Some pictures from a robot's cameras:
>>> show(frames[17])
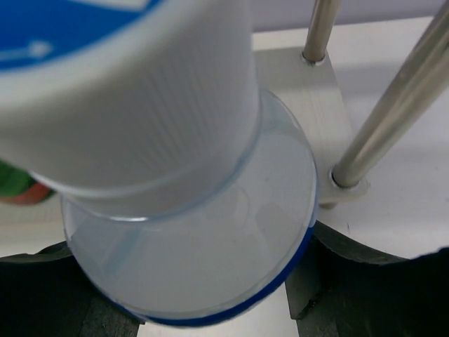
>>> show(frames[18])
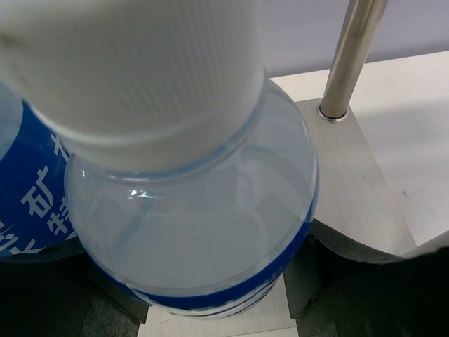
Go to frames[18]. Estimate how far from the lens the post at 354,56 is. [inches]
~8.1 inches
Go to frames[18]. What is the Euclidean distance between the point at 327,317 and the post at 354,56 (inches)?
~8.4 inches
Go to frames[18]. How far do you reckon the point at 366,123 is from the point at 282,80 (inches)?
~5.0 inches
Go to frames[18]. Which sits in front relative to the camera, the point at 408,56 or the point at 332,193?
The point at 332,193
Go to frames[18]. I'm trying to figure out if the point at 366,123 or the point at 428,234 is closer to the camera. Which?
The point at 428,234
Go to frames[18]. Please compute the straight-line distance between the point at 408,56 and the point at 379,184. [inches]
~10.8 inches
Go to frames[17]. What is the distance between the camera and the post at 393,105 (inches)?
~6.2 inches
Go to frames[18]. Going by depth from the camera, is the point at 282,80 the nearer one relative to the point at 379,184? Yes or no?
No
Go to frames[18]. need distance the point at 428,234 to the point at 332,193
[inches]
~4.9 inches
